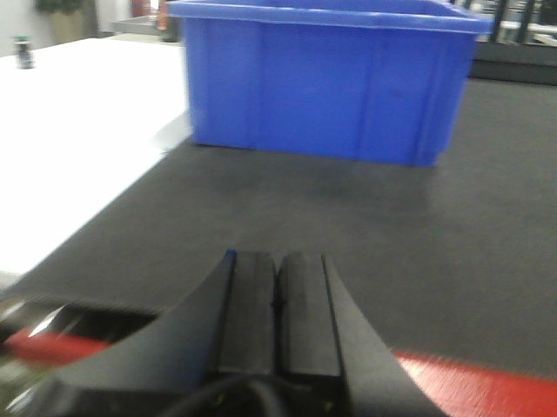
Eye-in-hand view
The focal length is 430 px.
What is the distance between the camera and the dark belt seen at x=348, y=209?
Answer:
Around 42.8 cm.
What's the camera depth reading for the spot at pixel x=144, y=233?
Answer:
It's roughly 37.9 cm from the lens.
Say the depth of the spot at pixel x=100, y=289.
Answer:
The spot at pixel x=100, y=289 sits about 31.2 cm away.
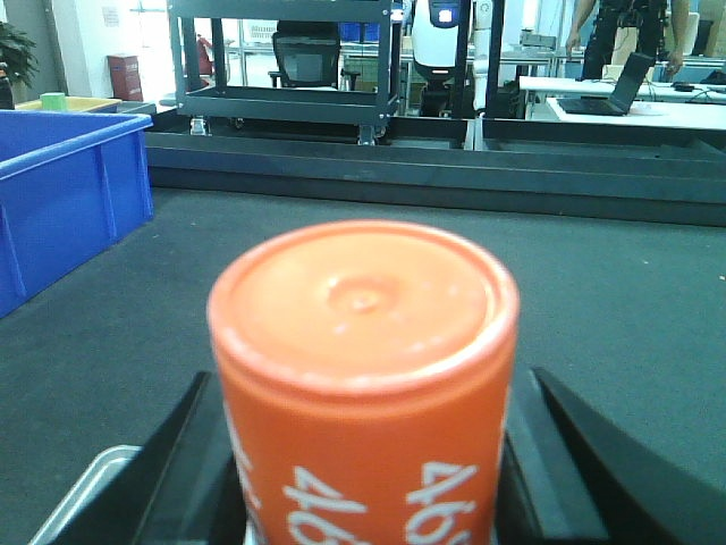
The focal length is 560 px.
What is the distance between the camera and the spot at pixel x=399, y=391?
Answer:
Around 7.0 cm.
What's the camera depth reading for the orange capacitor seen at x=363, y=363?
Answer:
It's roughly 7.2 cm from the lens.
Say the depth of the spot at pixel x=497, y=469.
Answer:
The spot at pixel x=497, y=469 sits about 8.6 cm away.
